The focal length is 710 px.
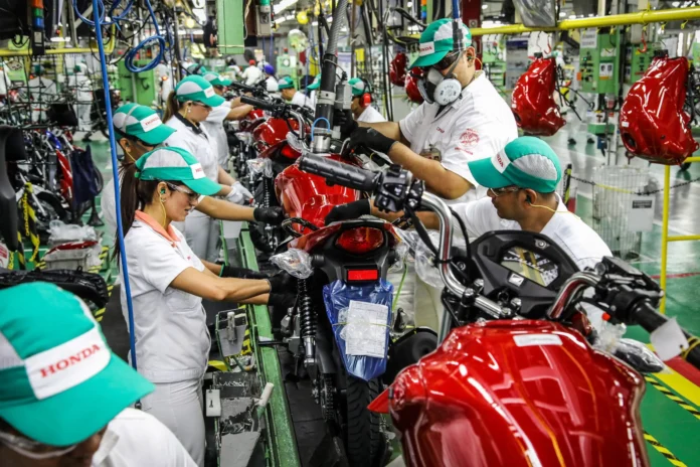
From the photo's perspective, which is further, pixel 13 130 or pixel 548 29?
pixel 548 29

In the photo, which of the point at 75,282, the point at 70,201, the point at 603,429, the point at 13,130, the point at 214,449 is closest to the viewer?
the point at 603,429

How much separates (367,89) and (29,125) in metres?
3.69

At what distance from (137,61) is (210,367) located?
10.9m

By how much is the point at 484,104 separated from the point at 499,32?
2.27 metres

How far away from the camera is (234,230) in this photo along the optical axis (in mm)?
7570

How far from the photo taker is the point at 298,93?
11.4 metres

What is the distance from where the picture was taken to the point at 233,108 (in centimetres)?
927

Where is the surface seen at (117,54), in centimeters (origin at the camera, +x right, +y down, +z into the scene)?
(-273, -209, 826)

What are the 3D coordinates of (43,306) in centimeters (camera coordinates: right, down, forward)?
(-58, 14, 133)

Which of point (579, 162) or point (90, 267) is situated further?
point (579, 162)

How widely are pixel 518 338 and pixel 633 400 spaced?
1.01 ft

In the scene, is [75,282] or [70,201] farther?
[70,201]

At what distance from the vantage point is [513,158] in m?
2.58

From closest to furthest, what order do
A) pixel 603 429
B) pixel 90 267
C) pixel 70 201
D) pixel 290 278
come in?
pixel 603 429 < pixel 290 278 < pixel 90 267 < pixel 70 201

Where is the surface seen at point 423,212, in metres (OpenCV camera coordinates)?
(0.37, -0.10, 3.54)

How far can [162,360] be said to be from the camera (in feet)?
10.2

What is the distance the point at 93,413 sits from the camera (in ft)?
4.38

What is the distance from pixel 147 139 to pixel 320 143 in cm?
133

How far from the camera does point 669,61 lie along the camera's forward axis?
5188mm

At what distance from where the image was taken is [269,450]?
11.6 feet

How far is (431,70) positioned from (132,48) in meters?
2.15

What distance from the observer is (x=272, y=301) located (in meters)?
3.29
